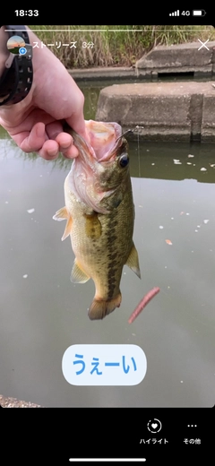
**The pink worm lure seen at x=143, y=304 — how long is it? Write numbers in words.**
Seven centimetres

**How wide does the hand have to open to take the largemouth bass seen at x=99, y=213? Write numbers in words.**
Nine centimetres

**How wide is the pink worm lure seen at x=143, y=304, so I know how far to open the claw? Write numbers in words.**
One centimetre

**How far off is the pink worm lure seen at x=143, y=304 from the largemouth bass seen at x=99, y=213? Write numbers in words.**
Twenty-two centimetres

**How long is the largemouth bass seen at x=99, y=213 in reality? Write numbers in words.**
Twenty-one centimetres

